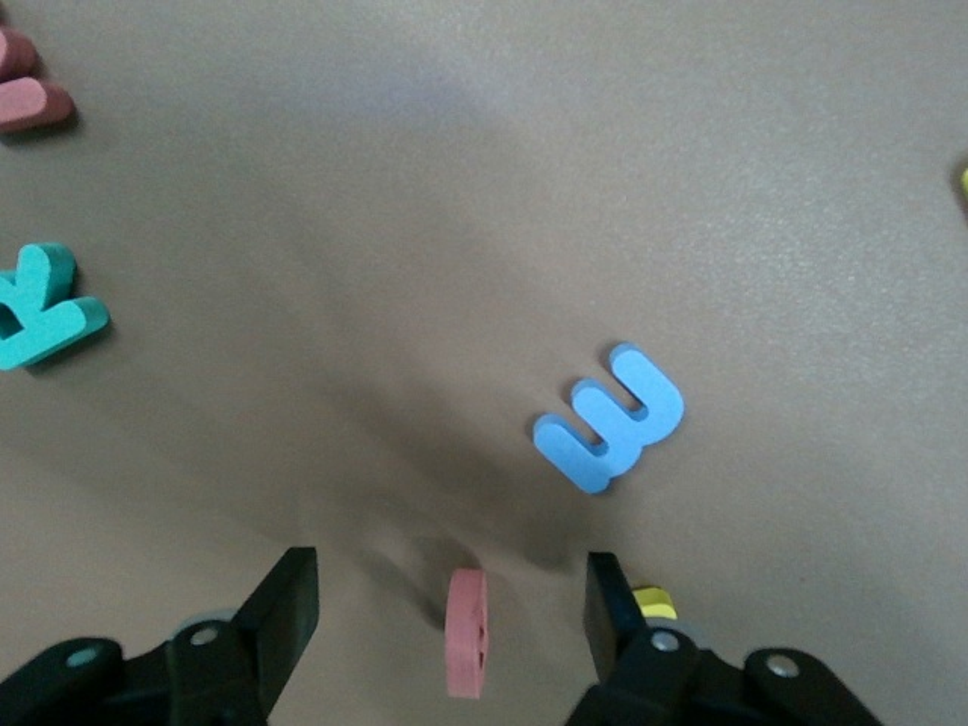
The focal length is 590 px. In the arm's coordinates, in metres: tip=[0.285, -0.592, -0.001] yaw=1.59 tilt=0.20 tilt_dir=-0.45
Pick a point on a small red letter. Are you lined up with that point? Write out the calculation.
Small red letter: pixel (465, 632)
Where the gripper would land: (451, 591)
Error right in the image: about 0.006 m
Error up in the image: about 0.000 m
Image right, in the arm's axes = (cos(yaw), sin(yaw)) = (cos(1.59), sin(1.59)) = (-0.019, 1.000)
Image up, in the arm's axes = (-sin(yaw), cos(yaw)) = (-1.000, -0.019)
Move = error right * image right + error up * image up = 0.006 * (-0.019, 1.000) + 0.000 * (-1.000, -0.019) = (0.000, 0.006) m
Target = tip + move = (0.285, -0.592) + (0.000, 0.006) = (0.285, -0.586) m
Distance to move = sqrt(0.000^2 + 0.006^2) = 0.006 m
Lined up (within 0.02 m)? 0.006 < 0.02, so yes
